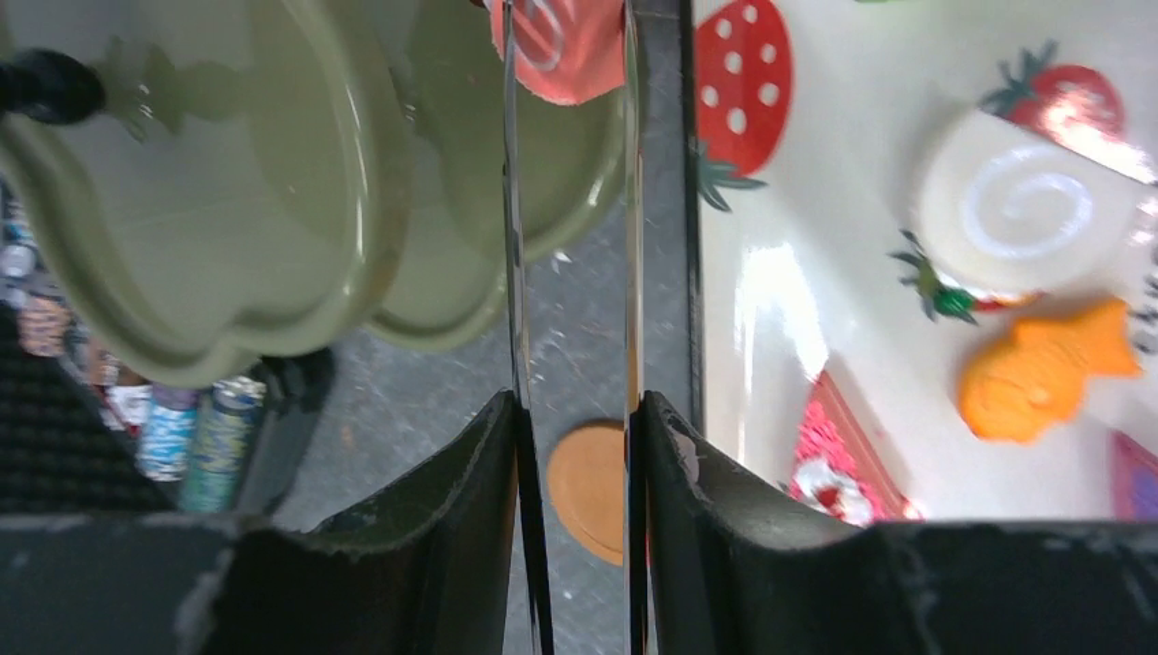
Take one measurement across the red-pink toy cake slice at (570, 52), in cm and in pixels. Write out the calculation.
Real size ≈ 2.9 cm
Opposite edges: (516, 52), (624, 52)
Size in pixels = 624 - 516 = 108 px
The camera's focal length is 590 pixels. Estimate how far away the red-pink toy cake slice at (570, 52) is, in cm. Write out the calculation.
Distance = focal length × real size / size in pixels = 590 × 2.9 / 108 = 15.8 cm
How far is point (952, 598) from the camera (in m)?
0.031
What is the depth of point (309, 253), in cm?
19.2
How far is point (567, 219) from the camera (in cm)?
28.1
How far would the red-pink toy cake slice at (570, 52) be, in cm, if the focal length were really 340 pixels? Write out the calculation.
Distance = focal length × real size / size in pixels = 340 × 2.9 / 108 = 9.1 cm
